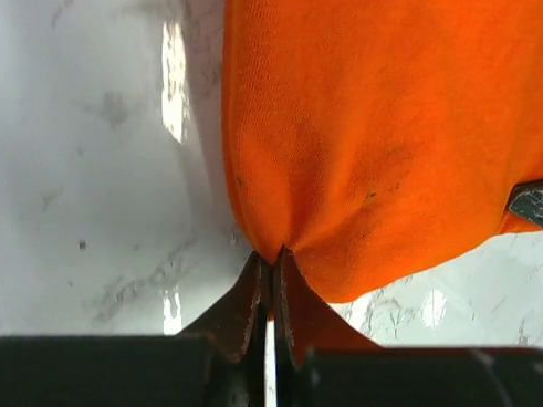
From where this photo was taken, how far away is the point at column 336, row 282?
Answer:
15.8 cm
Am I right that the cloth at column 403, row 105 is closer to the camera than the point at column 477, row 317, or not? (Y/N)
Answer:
Y
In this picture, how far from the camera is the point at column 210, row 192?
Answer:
13.2 cm
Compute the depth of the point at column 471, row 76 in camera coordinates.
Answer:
15.2 cm
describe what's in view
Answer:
A dark gripper is pinching the edge of a bright orange piece of fabric on a scuffed, shiny whitish surface, with a small dark object at the right edge.
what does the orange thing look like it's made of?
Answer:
It looks like soft knitted fabric.
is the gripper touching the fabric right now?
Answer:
Yes, it's pinching it.
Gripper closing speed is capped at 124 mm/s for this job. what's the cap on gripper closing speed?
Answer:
It's capped at 124 mm/s.
